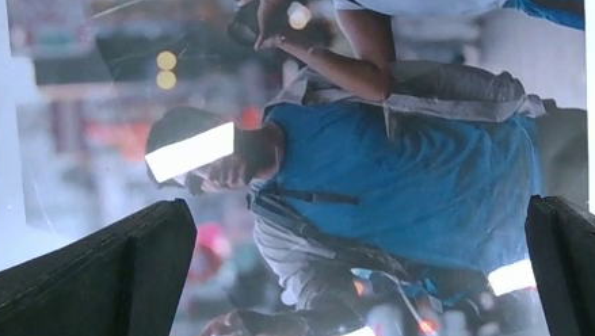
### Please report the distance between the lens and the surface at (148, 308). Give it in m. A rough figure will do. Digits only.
0.13

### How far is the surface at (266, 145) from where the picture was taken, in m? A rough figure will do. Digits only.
0.28

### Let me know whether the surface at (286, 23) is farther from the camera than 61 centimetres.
No.

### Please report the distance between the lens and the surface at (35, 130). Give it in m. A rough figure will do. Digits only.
0.28

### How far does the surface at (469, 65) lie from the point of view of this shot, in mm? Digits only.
267

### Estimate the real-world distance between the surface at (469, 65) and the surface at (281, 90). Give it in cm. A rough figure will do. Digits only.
9

